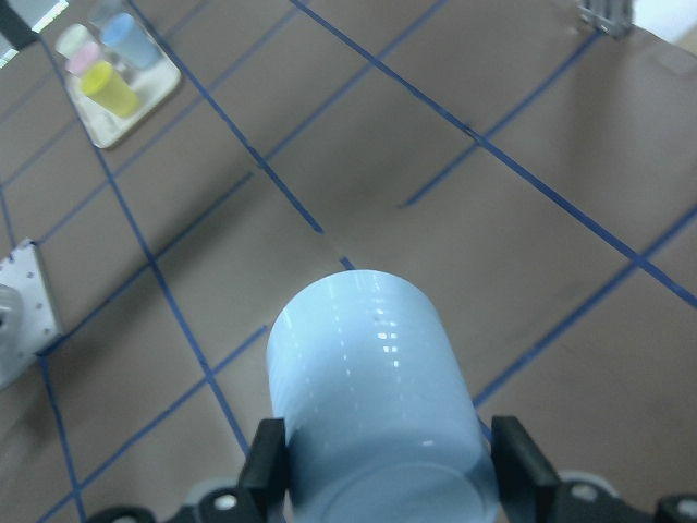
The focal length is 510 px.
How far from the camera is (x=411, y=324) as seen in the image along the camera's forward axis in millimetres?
172

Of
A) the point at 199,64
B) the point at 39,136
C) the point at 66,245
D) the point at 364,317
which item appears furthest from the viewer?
the point at 39,136

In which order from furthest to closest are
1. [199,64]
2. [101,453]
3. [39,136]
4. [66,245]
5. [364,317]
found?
[39,136] → [199,64] → [66,245] → [101,453] → [364,317]

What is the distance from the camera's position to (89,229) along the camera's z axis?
910mm

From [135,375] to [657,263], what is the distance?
0.680 meters

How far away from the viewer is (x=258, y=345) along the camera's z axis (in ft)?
2.194

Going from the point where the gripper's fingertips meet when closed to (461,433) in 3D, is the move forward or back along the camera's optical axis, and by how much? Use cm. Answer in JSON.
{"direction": "back", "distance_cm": 2.4}

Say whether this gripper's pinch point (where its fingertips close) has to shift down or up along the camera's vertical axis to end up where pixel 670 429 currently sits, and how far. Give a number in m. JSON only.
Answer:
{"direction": "down", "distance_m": 0.095}

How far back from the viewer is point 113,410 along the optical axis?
720mm

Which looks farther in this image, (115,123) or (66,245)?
(115,123)

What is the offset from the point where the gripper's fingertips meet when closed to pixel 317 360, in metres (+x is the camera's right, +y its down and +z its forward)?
(-0.022, -0.026, 0.001)

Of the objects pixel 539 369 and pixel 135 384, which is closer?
pixel 539 369

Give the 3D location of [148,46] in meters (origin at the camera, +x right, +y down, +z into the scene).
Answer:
(-0.406, -0.433, 1.016)

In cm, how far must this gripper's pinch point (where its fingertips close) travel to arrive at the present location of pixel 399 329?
3.6

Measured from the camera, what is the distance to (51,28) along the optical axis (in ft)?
4.303

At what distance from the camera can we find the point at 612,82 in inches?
24.57

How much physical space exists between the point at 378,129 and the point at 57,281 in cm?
61.8

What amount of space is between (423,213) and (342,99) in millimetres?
259

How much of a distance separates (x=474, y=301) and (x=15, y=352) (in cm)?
74.9

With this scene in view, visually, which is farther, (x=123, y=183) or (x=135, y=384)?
(x=123, y=183)

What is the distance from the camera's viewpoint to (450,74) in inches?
28.68

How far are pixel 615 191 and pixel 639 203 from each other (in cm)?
2.8

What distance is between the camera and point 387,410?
0.138 meters

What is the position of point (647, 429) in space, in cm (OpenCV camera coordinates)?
(27.3, 15.5, 46.5)

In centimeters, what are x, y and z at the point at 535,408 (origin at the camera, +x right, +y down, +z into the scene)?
(18.6, 14.7, 50.9)

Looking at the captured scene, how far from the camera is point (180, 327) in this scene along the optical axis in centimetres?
73.4

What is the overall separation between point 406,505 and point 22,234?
42.68 inches
